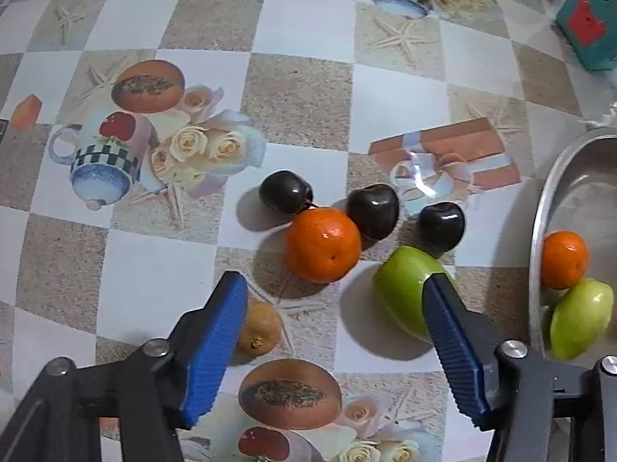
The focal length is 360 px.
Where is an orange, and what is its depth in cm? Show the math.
Position in the image: (323, 240)
Opposite edges: (285, 245), (361, 245)
Span in pixels = 361 - 285 = 76 px
True span: about 3.4 cm
Distance = focal length * true span / span in pixels = 360 * 3.4 / 76 = 16.1 cm
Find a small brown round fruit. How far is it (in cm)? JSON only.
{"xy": [261, 329], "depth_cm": 14.7}
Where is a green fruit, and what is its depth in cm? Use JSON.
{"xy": [582, 313], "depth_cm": 16.0}
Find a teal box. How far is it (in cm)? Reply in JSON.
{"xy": [602, 34], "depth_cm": 22.8}
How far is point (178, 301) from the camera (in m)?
0.166
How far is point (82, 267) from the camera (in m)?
0.161
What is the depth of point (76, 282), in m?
0.158
